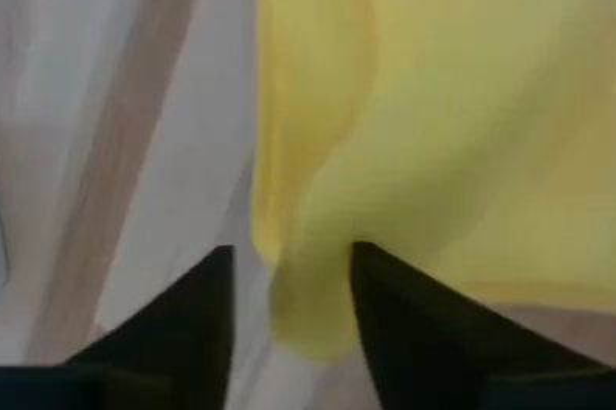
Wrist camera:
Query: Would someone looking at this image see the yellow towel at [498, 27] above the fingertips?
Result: Yes.
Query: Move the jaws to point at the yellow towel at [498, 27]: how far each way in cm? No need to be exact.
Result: 6 centimeters right and 5 centimeters up.
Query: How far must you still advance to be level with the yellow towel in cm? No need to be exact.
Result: 4 centimeters more.
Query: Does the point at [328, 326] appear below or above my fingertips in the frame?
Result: In the frame, the point at [328, 326] is below the fingertips.
